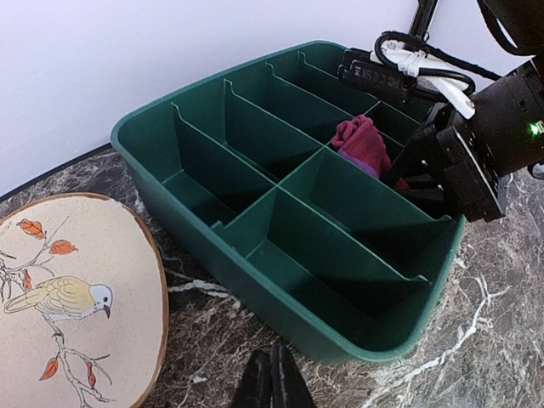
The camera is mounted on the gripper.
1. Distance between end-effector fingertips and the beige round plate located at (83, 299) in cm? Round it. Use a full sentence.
The beige round plate located at (83, 299) sits 16 cm from the gripper's fingertips.
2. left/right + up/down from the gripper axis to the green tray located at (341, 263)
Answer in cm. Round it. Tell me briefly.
You'd move 5 cm to the right and 3 cm down.
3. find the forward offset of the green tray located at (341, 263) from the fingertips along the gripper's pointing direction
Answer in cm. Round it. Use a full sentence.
Moving straight along its axis, the tool tip reaches the level of the green tray located at (341, 263) after 9 cm.
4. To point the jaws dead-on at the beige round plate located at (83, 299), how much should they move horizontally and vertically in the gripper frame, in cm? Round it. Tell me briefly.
Move 14 cm to the left and 5 cm down.
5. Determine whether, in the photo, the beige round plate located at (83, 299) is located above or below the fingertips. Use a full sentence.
In the photo, the beige round plate located at (83, 299) is above the fingertips.
